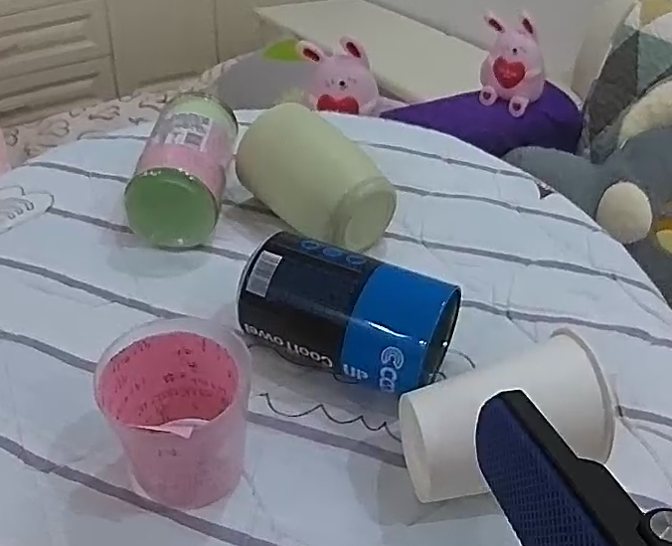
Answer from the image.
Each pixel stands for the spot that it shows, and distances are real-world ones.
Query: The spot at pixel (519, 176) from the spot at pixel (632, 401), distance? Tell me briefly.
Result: 258 millimetres
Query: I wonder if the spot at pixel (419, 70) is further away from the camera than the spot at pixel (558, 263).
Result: yes
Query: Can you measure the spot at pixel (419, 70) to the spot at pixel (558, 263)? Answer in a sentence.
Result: They're about 1073 millimetres apart.
